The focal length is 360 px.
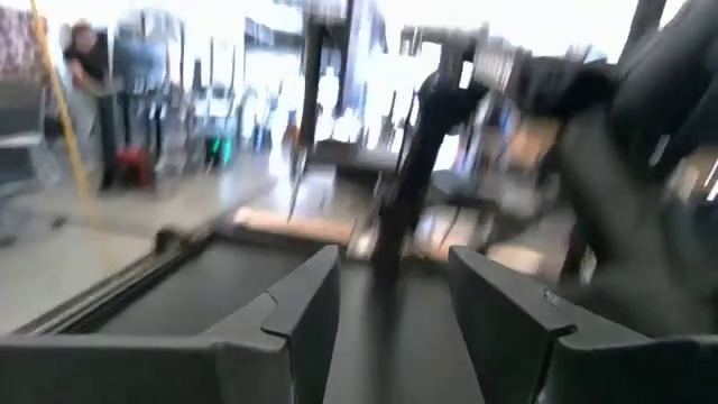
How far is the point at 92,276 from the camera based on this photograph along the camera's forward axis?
6.752ft

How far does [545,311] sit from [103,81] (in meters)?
4.34

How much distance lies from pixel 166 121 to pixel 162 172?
55.6 cm

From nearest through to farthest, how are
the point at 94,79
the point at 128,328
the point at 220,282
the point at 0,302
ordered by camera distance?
the point at 128,328, the point at 220,282, the point at 0,302, the point at 94,79

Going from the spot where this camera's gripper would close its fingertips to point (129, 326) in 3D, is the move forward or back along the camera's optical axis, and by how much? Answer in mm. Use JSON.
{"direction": "forward", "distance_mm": 379}

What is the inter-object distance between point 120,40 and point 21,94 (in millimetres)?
1145

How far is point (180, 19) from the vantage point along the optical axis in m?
3.80

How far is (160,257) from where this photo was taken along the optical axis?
669 mm

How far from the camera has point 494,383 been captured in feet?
0.26

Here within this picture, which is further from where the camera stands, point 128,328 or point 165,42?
point 165,42

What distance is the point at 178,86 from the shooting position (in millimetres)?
3960

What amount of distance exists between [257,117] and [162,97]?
1.02m

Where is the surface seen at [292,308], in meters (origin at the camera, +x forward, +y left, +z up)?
(0.067, 0.013, -0.019)

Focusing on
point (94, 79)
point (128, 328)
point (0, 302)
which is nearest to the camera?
point (128, 328)

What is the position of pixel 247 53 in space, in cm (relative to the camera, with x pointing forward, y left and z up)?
(416.9, 132.4, 175.7)

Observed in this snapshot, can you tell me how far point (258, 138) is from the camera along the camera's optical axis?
442.1 cm

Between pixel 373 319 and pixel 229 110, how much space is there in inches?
167.57

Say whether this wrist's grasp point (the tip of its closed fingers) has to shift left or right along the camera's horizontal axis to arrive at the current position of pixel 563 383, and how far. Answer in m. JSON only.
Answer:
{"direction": "right", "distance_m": 0.022}

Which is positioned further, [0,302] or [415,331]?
[0,302]

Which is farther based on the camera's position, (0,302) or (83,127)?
(83,127)

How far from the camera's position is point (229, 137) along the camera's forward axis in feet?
14.34

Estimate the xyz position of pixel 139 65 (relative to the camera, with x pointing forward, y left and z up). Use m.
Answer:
(3.664, 2.267, 1.426)

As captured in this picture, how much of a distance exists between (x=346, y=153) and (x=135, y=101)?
11.071 feet

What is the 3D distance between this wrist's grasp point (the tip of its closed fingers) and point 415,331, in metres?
0.48

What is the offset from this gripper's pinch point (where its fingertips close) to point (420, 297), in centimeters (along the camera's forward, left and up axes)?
(54.8, -9.5, -14.8)

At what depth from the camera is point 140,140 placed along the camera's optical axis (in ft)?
12.50

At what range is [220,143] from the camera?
4345 mm
